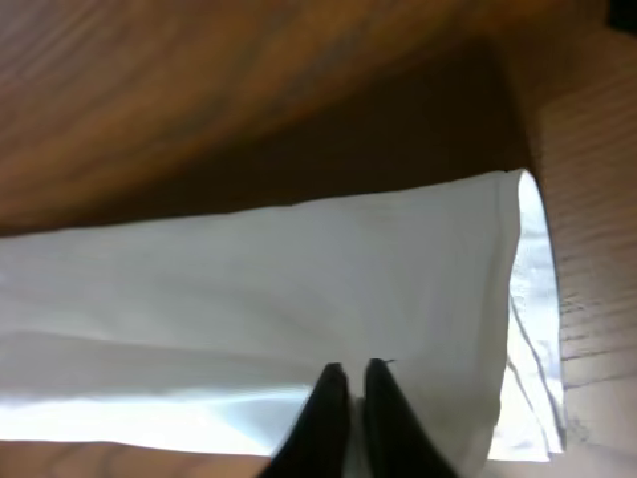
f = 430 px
Question: If I'm looking through this camera, how far away is the surface at (147, 288)? Give it in centimeters.
Answer: 26.6

Question: Tell me the distance between the camera and the surface at (384, 441). Give it in centimeters.
Answer: 6.2

Question: Who is nearer to the camera, the surface at (112, 291) or the surface at (528, 68)?
Answer: surface at (528, 68)

Question: Is the separation between the surface at (73, 371) and the camera under 50 cm?
Answer: yes

Question: Determine the distance from the surface at (147, 288) to the surface at (539, 413). Give it in centimeters.
Answer: 22.7

Question: Estimate how far the surface at (73, 371) lies from the surface at (528, 68) in the physical scene. Give it in centimeters.
Answer: 33.5

